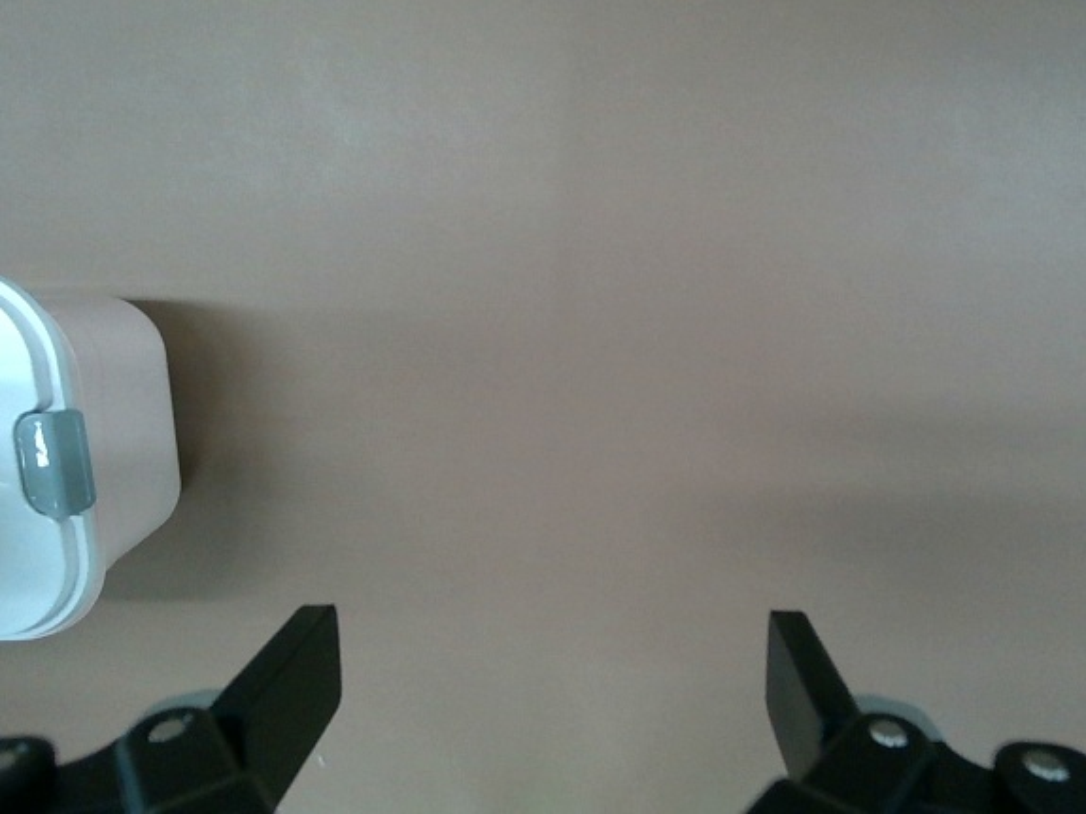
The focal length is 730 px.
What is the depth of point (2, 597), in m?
0.453
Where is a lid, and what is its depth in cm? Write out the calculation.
Pixel: (51, 569)
Endpoints: (51, 320), (51, 631)
Size in the image = 631 - 320 = 311 px
Real size ≈ 20.2 cm
Depth = focal length × real size / size in the image = 730 × 20.2 / 311 = 47.4 cm
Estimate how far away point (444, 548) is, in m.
0.609
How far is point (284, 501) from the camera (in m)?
0.608
